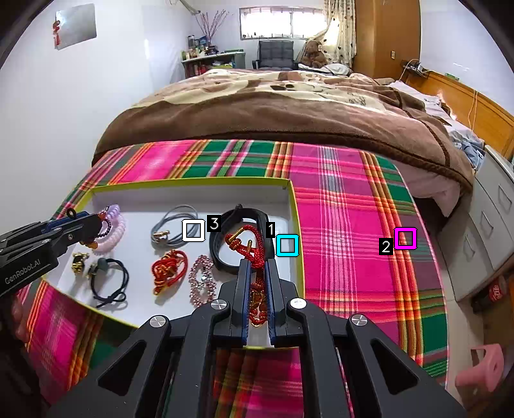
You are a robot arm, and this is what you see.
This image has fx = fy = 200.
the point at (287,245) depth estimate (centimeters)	17.7
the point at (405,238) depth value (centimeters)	17.1
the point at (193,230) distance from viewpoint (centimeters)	19.0
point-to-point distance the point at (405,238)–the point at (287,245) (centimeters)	13.7
